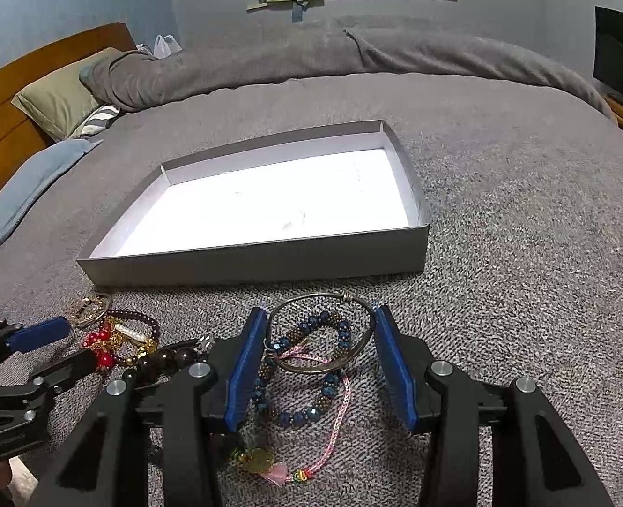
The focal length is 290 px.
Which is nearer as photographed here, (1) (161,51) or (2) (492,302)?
(2) (492,302)

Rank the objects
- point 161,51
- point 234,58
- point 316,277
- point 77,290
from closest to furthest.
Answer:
point 316,277 < point 77,290 < point 234,58 < point 161,51

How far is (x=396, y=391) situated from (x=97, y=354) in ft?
0.644

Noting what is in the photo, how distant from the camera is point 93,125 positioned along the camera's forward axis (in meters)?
0.783

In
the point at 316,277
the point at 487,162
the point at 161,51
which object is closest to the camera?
the point at 316,277

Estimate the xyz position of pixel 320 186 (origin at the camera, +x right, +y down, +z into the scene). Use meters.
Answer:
(0.009, -0.063, 0.269)

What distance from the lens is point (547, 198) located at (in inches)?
7.90

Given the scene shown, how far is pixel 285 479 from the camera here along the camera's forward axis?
10.8 centimetres

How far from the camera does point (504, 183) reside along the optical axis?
0.226 meters

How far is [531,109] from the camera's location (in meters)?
0.371

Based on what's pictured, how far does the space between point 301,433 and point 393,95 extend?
537 millimetres

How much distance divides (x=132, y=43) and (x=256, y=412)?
2.065m

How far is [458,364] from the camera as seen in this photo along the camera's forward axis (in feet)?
0.413

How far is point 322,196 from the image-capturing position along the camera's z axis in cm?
25.6

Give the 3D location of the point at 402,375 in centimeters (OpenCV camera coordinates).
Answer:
(2.7, 3.6, 7.7)

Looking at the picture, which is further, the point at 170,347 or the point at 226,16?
the point at 226,16

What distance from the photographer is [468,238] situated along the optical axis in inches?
7.29

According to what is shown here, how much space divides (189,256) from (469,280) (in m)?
0.177

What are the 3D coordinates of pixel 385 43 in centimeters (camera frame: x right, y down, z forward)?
(18.8, -53.7, 57.9)

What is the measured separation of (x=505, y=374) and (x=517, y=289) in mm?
55

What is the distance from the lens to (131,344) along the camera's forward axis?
17.1cm

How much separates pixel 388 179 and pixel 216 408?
0.239 m

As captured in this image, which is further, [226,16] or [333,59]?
[226,16]
